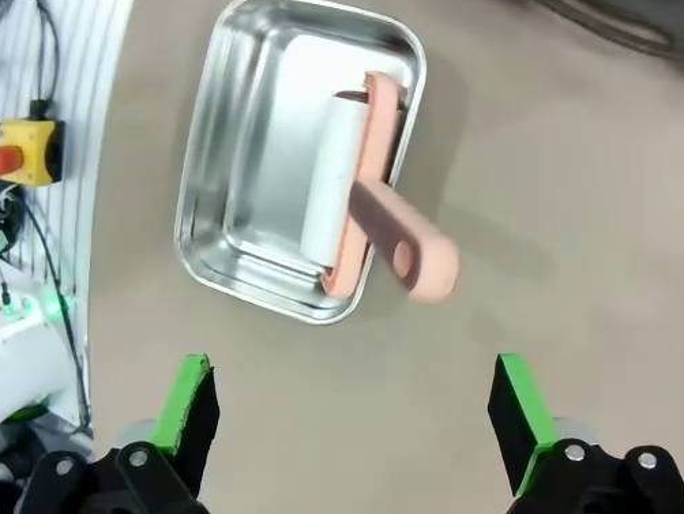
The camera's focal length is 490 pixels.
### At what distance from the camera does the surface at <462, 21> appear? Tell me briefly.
The range from the camera to the surface at <462, 21> is 28.1cm.

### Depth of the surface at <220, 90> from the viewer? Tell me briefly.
From the viewpoint of this photo, the surface at <220, 90> is 29.1cm away.

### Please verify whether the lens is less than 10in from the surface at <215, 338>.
no

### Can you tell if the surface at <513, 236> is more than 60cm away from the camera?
no

